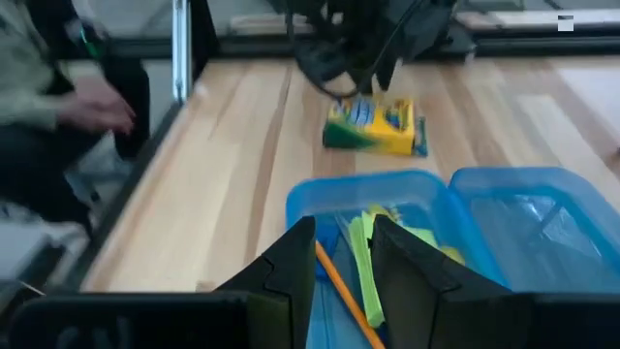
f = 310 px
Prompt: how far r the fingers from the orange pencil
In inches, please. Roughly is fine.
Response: 7 inches

